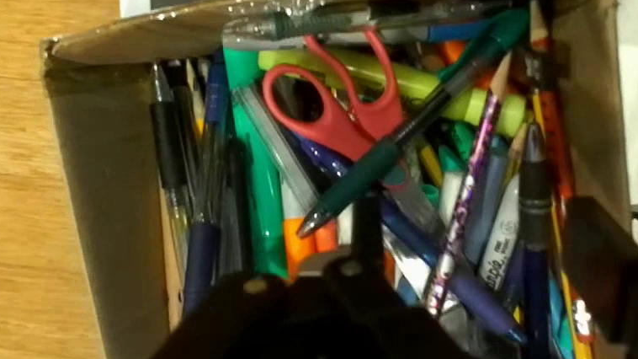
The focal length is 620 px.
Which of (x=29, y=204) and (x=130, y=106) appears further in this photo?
(x=29, y=204)

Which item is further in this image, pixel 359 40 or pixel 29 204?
pixel 29 204

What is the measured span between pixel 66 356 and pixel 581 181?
1008 millimetres

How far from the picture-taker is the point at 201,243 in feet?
0.86

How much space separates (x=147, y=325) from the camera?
0.27 metres

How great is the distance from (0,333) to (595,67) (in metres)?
1.11

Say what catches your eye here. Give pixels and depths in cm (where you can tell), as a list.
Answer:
- navy-and-black pen (535, 267): 23.5 cm
- dark green pen (358, 187)
- slim pencil (465, 199): 24.8 cm

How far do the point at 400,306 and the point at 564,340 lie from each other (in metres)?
0.16

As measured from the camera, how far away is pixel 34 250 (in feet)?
3.32

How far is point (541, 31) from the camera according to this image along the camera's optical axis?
0.24 m

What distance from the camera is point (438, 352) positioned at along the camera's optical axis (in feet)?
0.30

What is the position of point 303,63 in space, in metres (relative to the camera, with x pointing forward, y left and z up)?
(0.259, 0.006, 0.049)

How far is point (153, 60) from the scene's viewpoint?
0.28 metres

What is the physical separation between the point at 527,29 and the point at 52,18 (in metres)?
0.83

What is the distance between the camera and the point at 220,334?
10.5 centimetres

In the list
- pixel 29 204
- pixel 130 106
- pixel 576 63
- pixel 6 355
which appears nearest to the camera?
pixel 576 63

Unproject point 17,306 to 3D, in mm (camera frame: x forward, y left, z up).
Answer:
(1046, 488, -206)

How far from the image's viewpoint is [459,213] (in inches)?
9.79
